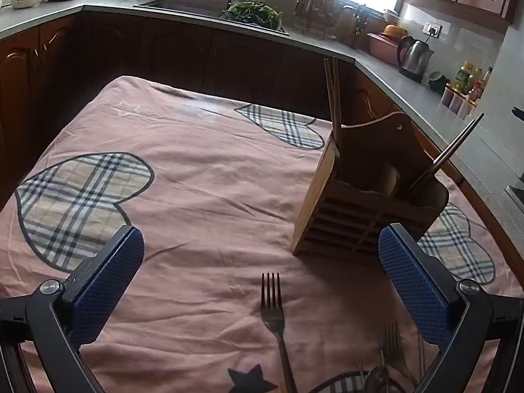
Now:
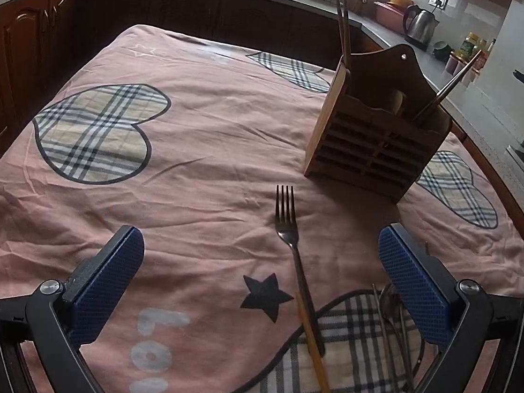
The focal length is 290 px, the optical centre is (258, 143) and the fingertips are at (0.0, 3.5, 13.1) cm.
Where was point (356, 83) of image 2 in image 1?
[347, 162]
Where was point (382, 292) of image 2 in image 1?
[369, 373]
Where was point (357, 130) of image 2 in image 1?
[347, 212]
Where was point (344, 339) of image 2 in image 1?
out of view
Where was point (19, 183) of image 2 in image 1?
[5, 268]
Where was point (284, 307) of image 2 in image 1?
out of view
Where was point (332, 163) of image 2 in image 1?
[321, 243]
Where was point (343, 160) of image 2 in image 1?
[333, 240]
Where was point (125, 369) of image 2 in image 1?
out of view
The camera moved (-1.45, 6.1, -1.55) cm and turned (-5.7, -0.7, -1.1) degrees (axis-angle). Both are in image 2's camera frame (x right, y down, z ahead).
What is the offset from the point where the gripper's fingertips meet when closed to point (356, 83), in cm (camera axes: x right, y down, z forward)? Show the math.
Same point in image 1: (347, 162)
Lens distortion: too large to triangulate
Depth by eye ≈ 33.7 cm
Right of the camera ≈ 12.1 cm
Down from the camera ≈ -7.4 cm
Offset = (right, down, depth) − fingertips = (12.1, -7.4, 33.7) − (0.0, 3.5, 13.1) = (12.1, -10.9, 20.6) cm
Between the fingers? no
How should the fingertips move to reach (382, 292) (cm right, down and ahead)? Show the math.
Same point in image 1: (369, 373)
Lens distortion: too large to triangulate
Depth by eye ≈ 23.8 cm
Right of the camera ≈ 12.2 cm
Down from the camera ≈ 14.6 cm
Offset = (right, down, depth) − fingertips = (12.2, 14.6, 23.8) − (0.0, 3.5, 13.1) = (12.2, 11.1, 10.7) cm
Between the fingers? no
